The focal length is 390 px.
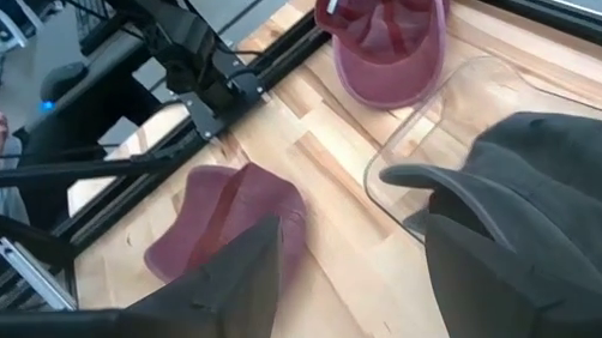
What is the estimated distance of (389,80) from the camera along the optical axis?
20.04 inches

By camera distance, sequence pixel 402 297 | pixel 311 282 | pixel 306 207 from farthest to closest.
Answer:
pixel 306 207 → pixel 311 282 → pixel 402 297

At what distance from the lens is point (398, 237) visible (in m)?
0.403

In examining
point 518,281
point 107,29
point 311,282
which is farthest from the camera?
point 107,29

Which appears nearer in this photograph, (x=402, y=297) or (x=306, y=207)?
(x=402, y=297)

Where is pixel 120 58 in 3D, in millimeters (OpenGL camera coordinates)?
(-386, 239, -850)

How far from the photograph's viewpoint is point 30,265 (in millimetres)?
582

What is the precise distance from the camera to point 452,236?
88 millimetres

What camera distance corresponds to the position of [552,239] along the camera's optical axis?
0.685 ft

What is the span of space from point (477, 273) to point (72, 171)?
609 mm

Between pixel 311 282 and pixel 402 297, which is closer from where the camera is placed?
pixel 402 297

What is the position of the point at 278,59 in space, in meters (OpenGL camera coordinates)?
(-0.036, 0.183, -0.649)

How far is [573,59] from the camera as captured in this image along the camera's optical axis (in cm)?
40.8

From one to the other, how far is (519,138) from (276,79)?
42.2 centimetres

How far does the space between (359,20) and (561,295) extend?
58.9 cm

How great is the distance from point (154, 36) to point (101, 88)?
436 mm

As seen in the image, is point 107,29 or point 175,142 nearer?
point 175,142

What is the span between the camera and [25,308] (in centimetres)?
64.1

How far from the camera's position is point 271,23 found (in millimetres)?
737

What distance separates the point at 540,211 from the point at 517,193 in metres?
0.019

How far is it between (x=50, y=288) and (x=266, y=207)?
1.212 ft

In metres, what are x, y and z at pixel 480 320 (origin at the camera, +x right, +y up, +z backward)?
(0.036, -0.031, -0.076)

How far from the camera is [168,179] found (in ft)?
2.107
